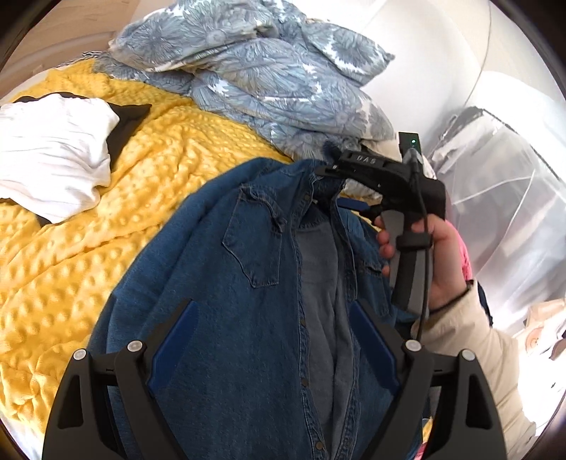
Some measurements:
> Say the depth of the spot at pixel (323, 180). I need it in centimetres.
34.5 cm
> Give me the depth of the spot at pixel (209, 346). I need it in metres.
0.149 m
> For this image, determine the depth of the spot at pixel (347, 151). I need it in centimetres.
23.3 cm
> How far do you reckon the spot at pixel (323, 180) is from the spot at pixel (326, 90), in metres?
0.214 m
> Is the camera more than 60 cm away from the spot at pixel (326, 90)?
no
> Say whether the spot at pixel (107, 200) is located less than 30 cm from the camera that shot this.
yes
